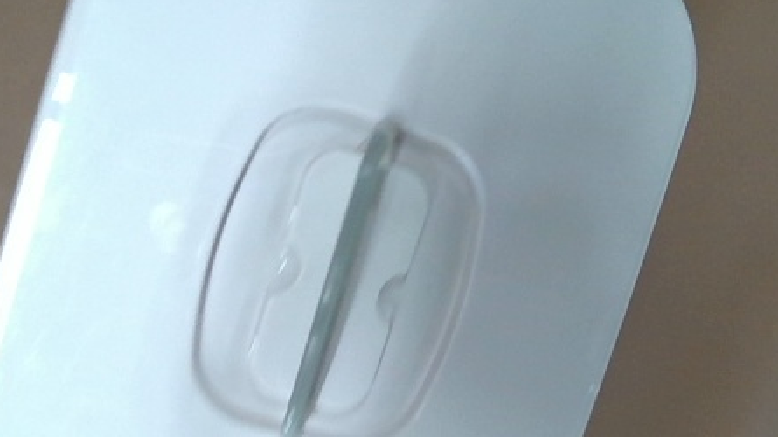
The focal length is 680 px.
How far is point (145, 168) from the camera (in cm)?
24.6
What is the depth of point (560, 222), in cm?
27.4
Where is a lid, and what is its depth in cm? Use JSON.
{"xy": [142, 170], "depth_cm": 24.6}
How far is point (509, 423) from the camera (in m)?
0.282
